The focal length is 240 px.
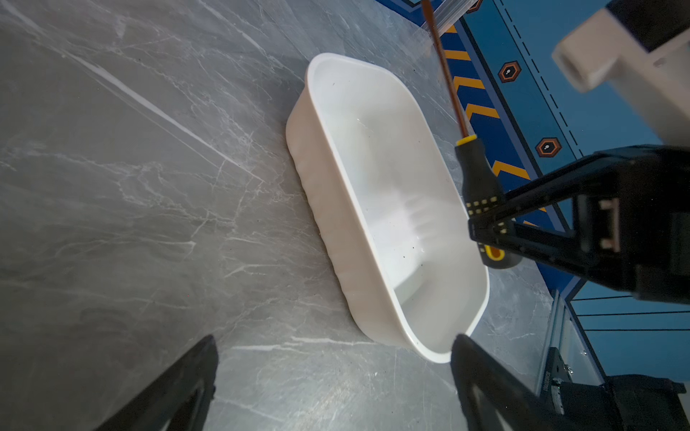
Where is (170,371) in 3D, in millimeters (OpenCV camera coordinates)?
(-50, 45, 72)

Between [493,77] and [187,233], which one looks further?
[493,77]

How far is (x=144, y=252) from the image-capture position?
0.140 meters

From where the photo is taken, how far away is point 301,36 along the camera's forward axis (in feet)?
0.974

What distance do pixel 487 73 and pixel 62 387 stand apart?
2.810 ft

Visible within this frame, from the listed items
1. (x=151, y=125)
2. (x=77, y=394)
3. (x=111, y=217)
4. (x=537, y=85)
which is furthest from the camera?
(x=537, y=85)

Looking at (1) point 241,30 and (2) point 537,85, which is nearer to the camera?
(1) point 241,30

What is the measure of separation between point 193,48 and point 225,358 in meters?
0.223

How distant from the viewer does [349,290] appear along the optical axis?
20.0 cm

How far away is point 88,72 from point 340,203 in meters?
0.178

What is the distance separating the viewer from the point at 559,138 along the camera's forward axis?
57.3 centimetres

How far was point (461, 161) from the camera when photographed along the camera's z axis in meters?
0.188

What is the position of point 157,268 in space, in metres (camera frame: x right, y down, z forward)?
(-0.106, 0.031, 0.141)

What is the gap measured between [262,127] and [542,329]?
0.602 m

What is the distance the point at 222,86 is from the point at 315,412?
24.8cm

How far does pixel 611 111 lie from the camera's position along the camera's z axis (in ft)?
1.681

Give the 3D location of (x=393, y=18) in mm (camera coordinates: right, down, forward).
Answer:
(119, -394, 524)

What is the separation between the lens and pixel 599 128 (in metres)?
0.529

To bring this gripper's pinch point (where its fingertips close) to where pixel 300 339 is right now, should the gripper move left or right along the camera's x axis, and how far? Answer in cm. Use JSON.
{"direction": "left", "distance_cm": 2.7}

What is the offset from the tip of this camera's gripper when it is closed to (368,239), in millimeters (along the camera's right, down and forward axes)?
(20, -34, 67)

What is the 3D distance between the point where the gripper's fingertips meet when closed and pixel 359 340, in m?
0.127

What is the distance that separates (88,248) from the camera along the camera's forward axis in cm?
12.6

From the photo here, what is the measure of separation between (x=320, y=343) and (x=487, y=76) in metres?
0.753

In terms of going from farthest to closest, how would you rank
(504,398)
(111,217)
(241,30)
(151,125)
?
(241,30) > (151,125) > (111,217) > (504,398)

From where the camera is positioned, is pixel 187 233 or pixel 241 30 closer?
pixel 187 233

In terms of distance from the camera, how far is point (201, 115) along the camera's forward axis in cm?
18.7

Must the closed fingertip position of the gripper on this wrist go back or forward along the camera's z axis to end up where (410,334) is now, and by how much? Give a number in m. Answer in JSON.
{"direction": "forward", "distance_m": 0.061}
